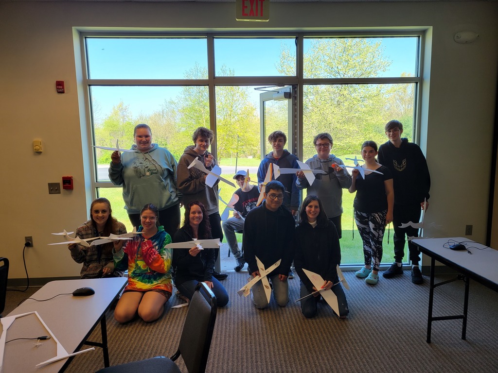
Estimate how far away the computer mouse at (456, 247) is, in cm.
269.5
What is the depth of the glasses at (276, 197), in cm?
342.9
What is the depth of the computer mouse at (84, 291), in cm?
200.8
